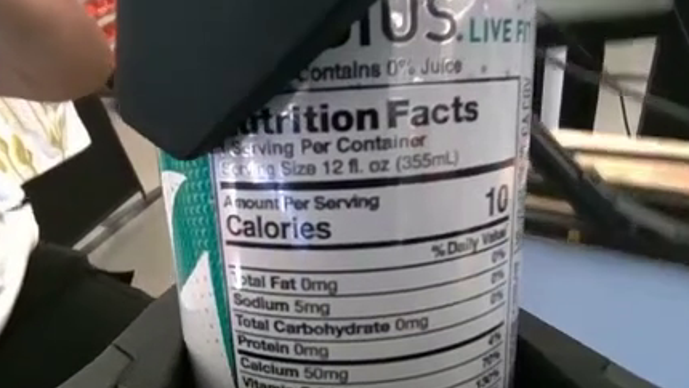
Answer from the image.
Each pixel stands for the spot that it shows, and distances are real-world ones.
Input: how far between the spot at pixel x=518, y=50 and the spot at pixel x=396, y=340
Answer in a sentence.
Output: As the crow flies, the spot at pixel x=518, y=50 to the spot at pixel x=396, y=340 is 0.039 m.
Input: The spot at pixel x=467, y=175 is how far from the camera? Answer in a sentence.
Output: The distance between the lens and the spot at pixel x=467, y=175 is 0.064 m.
Input: Checking: how far is the spot at pixel x=289, y=52 from my camera right now? Answer in a sentence.
Output: Seen from the camera, the spot at pixel x=289, y=52 lies at a depth of 0.055 m.
Input: In this picture, how far from the camera is the spot at pixel x=258, y=331? Answer in a sentence.
Output: From where the picture was taken, the spot at pixel x=258, y=331 is about 0.066 m away.
Input: Does the spot at pixel x=518, y=50 lie beyond 0.04 m of the camera?
Output: yes
Input: In the actual world, the spot at pixel x=289, y=52 is how far from the spot at pixel x=162, y=375? Answer in a sentence.
Output: A string stretched from the spot at pixel x=289, y=52 to the spot at pixel x=162, y=375 would measure 0.044 m.
